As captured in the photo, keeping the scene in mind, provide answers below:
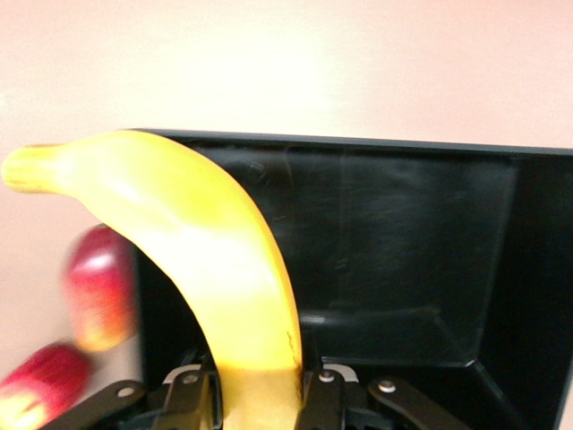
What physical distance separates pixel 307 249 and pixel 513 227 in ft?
0.626

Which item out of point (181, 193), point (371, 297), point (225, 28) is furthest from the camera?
point (371, 297)

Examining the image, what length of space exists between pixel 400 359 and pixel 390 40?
0.308 meters

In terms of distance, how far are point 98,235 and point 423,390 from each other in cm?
33.1

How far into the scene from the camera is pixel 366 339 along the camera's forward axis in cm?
35.8

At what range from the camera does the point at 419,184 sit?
1.032ft

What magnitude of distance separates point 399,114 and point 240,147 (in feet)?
0.465

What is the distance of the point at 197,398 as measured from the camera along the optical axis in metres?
0.105

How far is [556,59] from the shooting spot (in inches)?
11.30

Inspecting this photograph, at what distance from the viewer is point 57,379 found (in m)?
0.319

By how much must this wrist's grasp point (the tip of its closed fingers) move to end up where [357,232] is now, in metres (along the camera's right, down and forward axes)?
(0.075, -0.049, 0.163)

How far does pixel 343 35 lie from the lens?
283mm

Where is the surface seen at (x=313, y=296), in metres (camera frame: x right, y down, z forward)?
(0.024, 0.077, 0.345)

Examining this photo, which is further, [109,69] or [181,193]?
[109,69]

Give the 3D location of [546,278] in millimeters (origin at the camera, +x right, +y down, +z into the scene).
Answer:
(214, 49, 285)

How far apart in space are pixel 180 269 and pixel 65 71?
0.281 meters

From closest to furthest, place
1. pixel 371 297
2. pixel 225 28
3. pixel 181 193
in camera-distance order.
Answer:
pixel 181 193, pixel 225 28, pixel 371 297

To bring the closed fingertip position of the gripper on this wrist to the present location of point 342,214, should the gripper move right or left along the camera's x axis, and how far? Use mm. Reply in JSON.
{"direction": "right", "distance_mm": 60}

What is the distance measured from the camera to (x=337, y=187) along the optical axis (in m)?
0.316

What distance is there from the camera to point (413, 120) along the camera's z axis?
0.987ft

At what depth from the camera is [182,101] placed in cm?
29.8

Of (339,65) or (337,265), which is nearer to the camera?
(339,65)

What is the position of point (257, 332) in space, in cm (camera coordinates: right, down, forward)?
(-1.0, 3.7, 11.3)

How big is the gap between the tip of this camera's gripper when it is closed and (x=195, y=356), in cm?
4.2

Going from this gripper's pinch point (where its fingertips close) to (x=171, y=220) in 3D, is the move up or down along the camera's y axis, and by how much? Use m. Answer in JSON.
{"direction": "up", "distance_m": 0.062}

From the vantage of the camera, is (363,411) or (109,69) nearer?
(363,411)

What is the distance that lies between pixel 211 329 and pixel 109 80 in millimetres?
270
